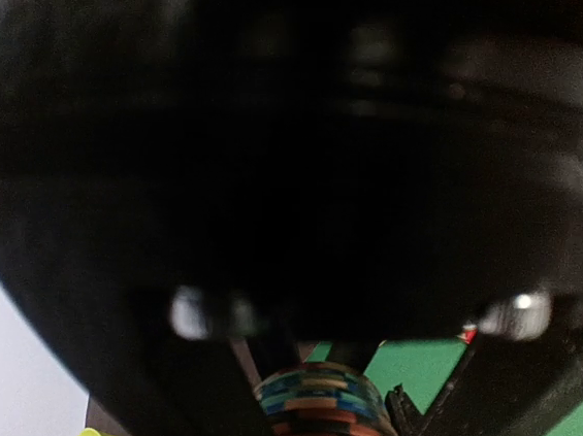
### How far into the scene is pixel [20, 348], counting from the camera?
It's roughly 14.0 inches from the lens.

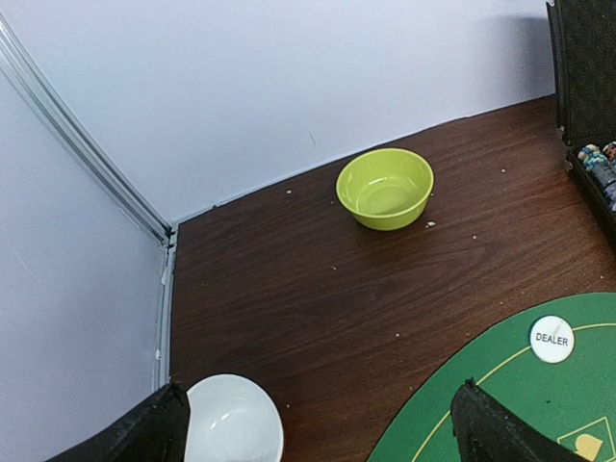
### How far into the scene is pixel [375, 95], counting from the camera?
It's roughly 17.1 inches from the lens.

